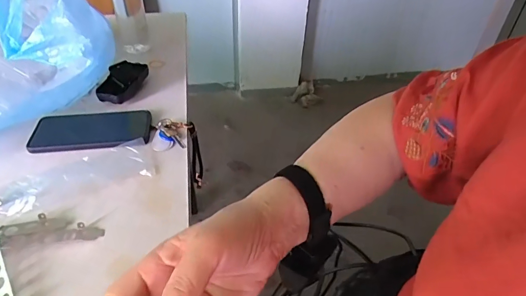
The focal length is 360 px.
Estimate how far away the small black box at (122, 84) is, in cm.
62.0
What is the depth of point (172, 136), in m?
0.527
